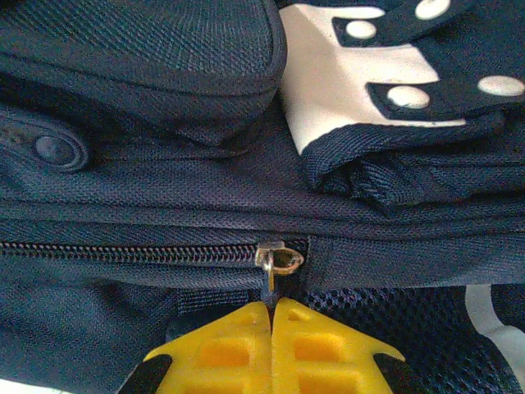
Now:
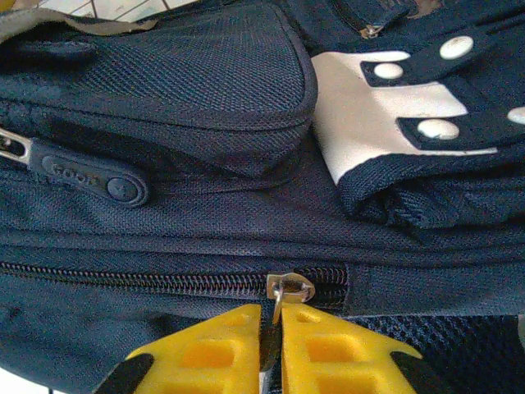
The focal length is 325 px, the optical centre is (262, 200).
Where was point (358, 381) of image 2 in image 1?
on the gripper
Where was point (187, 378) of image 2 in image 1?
on the gripper
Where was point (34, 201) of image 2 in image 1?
out of view
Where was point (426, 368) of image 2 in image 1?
on the gripper
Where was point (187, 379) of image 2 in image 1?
on the gripper
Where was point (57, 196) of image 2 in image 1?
out of view
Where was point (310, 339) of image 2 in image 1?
on the gripper
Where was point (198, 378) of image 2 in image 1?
on the gripper
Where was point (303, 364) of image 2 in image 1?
on the gripper
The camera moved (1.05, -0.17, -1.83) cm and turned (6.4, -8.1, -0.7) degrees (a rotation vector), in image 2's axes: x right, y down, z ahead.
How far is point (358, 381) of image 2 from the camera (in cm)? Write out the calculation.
Same point in image 1: it moves with the camera, so can't triangulate
Estimated depth ≈ 5.7 cm
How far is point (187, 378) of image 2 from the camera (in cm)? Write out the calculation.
Same point in image 1: it moves with the camera, so can't triangulate
Estimated depth ≈ 5.7 cm
